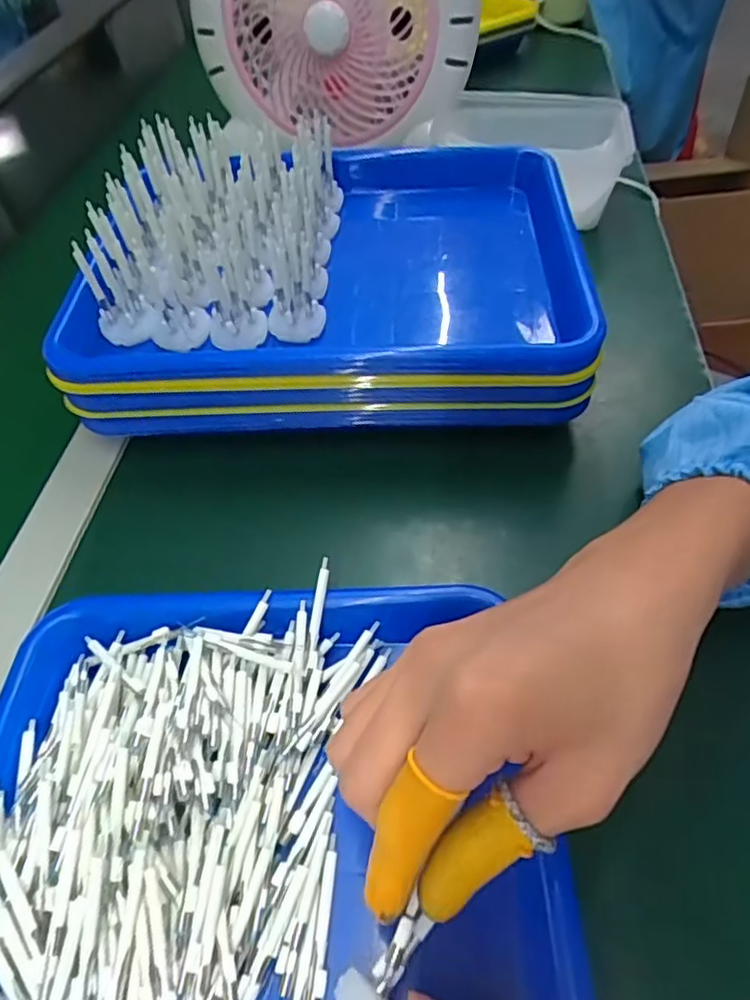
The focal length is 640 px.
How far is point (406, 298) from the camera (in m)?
0.40
